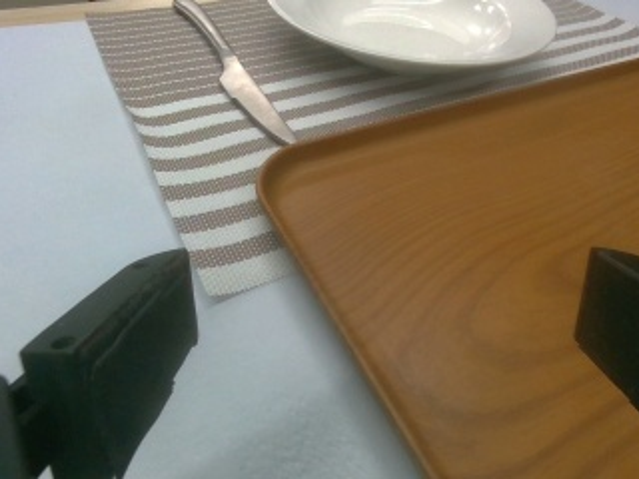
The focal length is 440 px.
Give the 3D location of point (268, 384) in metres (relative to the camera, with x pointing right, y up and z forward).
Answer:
(-0.018, -0.051, 0.153)

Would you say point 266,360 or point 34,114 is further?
point 34,114

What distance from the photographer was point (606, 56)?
356mm

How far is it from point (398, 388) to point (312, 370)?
3.1 centimetres

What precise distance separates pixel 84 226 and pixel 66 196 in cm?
2.3

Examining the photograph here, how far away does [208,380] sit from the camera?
0.153m

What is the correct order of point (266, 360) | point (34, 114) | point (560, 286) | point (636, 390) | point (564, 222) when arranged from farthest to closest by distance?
point (34, 114) > point (564, 222) > point (560, 286) > point (266, 360) > point (636, 390)

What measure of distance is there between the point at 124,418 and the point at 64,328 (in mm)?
17

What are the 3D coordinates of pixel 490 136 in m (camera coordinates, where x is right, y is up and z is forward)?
(0.103, 0.062, 0.254)

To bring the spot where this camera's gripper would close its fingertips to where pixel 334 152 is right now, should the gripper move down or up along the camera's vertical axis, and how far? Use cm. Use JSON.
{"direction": "up", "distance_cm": 5.3}

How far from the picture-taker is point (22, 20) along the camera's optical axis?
0.366 m

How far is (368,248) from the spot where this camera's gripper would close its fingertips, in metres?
0.079

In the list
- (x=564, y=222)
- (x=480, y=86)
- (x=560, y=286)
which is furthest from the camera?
(x=480, y=86)

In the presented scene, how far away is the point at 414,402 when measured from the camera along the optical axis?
14.7cm

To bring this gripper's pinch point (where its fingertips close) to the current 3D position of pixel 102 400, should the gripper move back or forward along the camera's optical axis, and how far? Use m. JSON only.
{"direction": "back", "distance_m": 0.050}

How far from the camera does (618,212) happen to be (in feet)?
0.708

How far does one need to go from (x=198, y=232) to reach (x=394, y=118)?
12.5cm

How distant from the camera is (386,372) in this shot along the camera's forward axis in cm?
15.4

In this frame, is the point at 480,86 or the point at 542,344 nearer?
the point at 542,344

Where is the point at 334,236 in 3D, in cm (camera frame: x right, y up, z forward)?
(0.7, 0.1, 19.4)

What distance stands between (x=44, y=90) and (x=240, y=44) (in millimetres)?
133

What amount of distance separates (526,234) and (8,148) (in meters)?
0.260

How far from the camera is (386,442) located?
141 millimetres

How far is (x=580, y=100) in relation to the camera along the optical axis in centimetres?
29.1

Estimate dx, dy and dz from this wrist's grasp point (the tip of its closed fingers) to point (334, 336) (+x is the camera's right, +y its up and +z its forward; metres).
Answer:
(-0.010, -0.029, 0.053)

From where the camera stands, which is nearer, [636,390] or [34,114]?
[636,390]

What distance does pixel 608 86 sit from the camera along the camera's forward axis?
30.7 centimetres
